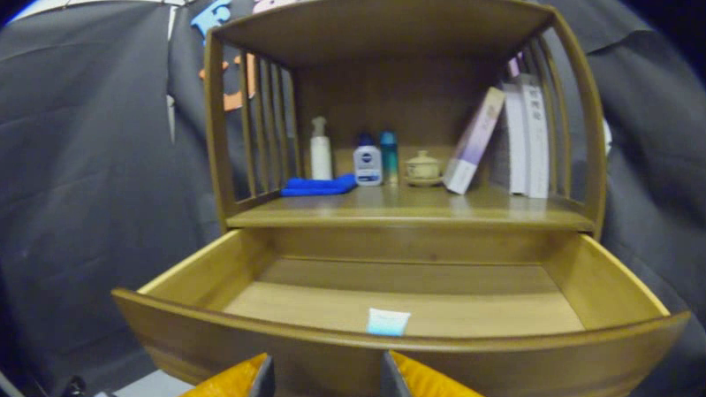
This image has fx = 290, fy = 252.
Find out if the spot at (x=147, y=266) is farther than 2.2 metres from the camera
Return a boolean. false
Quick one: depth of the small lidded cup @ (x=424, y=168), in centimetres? 59.2 centimetres
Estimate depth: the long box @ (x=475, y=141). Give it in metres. 0.470 metres
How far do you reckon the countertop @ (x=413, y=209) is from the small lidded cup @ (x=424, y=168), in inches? 9.1 inches
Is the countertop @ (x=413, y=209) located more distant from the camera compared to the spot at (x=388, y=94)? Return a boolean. false
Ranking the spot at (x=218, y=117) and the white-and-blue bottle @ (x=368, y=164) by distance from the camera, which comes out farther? the white-and-blue bottle @ (x=368, y=164)
